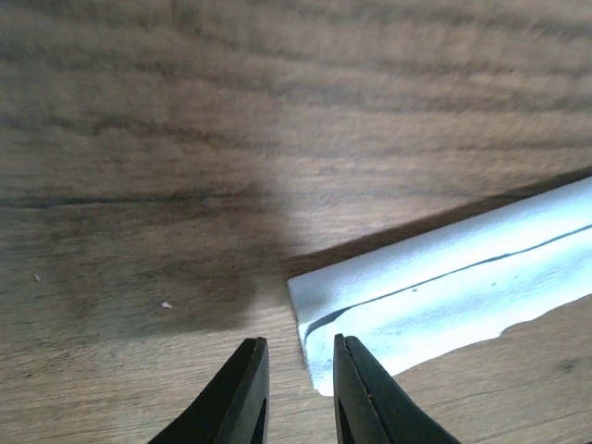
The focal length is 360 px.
### Tell me the sideways offset of the cloth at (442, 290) relative to the end effector. Roughly is fine. Reply in plain English.
I need to move sideways to line up with the cloth, and the move is 5 cm to the right.

### Advance the TCP 5 cm along its approach direction: would it remain short of the cloth?
No

